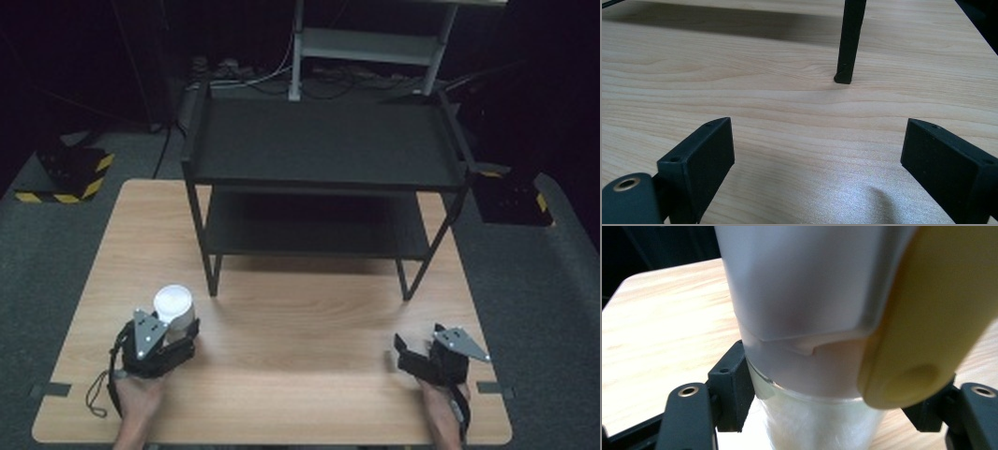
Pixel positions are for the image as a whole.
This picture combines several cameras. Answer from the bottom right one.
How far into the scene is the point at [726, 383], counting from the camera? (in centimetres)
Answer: 7.2
